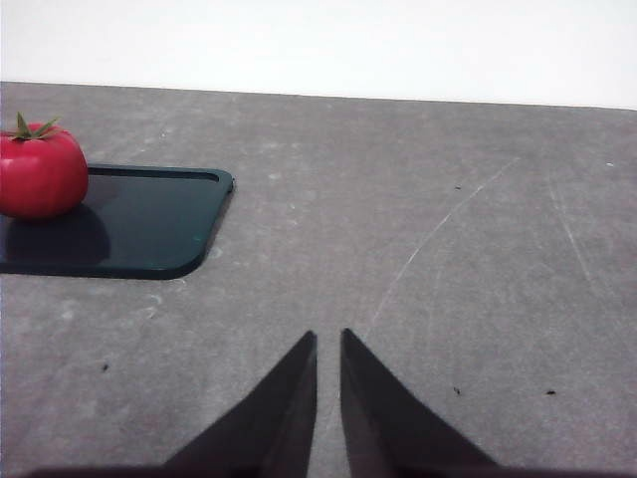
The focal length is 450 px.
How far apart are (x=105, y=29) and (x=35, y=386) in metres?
0.580

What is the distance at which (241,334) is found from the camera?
0.908 ft

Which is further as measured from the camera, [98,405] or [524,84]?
[524,84]

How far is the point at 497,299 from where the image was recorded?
0.316m

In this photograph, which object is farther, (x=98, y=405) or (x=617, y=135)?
(x=617, y=135)

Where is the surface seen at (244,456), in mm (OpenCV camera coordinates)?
(-12, 33, 69)

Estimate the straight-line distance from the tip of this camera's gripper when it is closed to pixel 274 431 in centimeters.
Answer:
4.9

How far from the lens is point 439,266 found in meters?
0.344

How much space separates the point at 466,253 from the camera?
1.180ft

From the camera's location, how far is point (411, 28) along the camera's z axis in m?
0.643

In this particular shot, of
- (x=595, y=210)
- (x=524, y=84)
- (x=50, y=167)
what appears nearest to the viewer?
(x=50, y=167)

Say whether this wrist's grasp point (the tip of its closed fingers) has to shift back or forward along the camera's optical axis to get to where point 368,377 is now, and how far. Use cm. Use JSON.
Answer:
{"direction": "back", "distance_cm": 3.0}

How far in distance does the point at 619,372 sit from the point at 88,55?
744 millimetres

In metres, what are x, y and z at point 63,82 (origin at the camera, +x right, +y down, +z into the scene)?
(-0.398, -0.236, 0.682)

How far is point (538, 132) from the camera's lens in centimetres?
59.2

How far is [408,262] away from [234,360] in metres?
0.154

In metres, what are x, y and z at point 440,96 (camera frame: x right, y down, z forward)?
(0.175, -0.217, 0.690)

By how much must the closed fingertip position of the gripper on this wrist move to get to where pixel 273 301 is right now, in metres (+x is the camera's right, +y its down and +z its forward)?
(-0.037, 0.013, 0.180)

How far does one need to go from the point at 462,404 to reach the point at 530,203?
259 millimetres

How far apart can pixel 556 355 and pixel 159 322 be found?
246mm

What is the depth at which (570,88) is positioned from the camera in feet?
2.235

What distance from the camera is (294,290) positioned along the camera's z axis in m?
0.313

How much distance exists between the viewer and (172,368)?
254mm

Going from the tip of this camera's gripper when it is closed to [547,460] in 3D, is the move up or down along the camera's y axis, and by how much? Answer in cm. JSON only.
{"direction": "down", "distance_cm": 7.8}

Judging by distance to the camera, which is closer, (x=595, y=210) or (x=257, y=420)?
(x=257, y=420)

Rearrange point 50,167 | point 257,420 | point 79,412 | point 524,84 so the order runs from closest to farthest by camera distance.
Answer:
1. point 257,420
2. point 79,412
3. point 50,167
4. point 524,84

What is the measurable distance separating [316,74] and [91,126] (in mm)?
319
